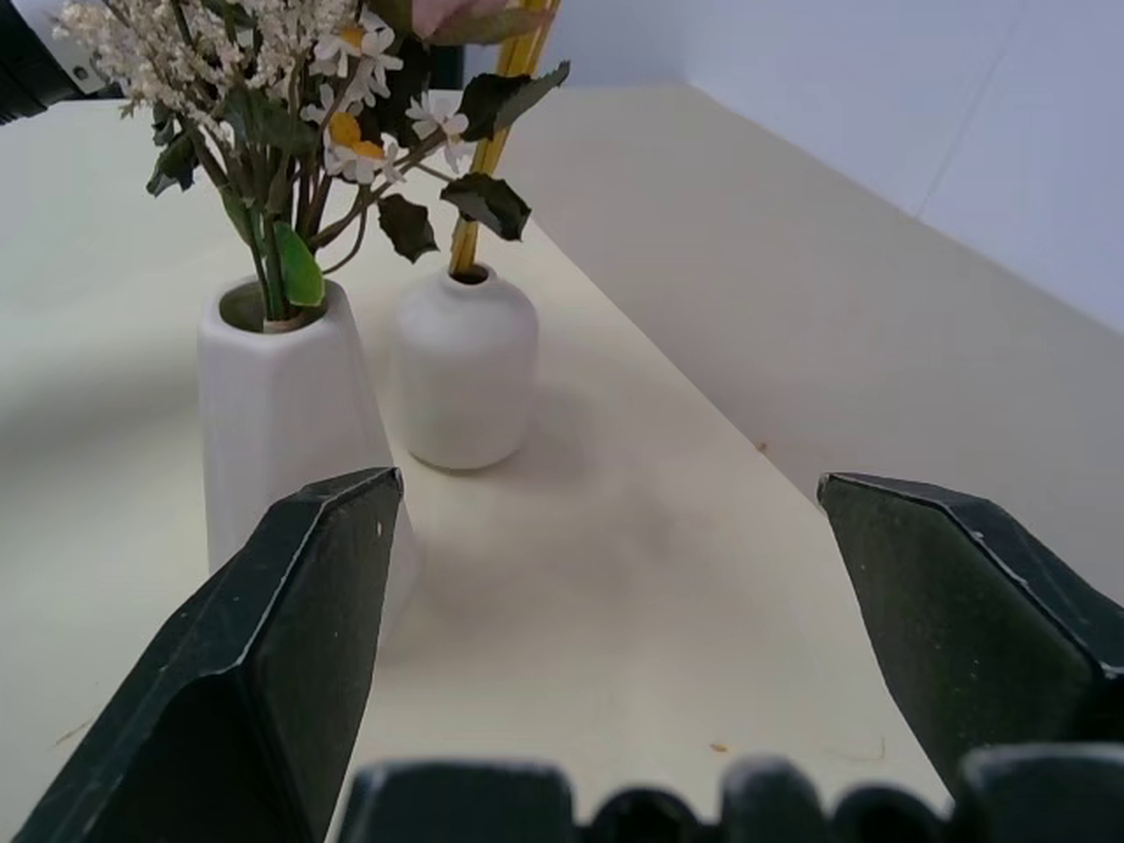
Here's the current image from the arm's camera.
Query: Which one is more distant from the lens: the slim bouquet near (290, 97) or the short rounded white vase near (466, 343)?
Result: short rounded white vase
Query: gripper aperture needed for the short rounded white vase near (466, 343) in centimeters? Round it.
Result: 7
